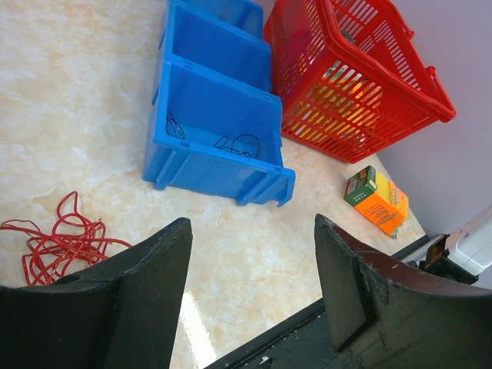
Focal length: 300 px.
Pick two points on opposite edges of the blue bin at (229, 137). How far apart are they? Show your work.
Physical size ≈ 18.1 cm
Edge pixels: (214, 195), (236, 81)
Apparent size = √((236 − 214)² + (195 − 81)²) = 116 px
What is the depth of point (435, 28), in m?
0.748
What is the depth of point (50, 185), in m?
0.361
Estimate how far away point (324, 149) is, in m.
0.681
